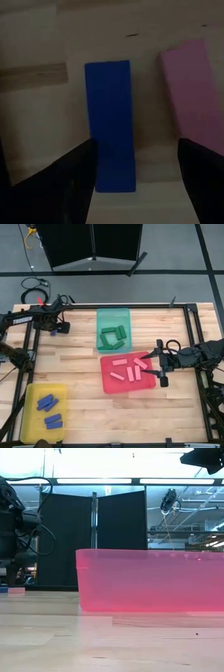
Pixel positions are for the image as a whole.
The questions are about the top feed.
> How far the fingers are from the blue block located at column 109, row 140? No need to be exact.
18 millimeters
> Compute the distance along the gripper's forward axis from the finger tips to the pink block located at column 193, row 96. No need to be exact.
12 millimeters
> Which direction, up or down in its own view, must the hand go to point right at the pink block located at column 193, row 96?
up
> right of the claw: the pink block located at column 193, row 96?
yes
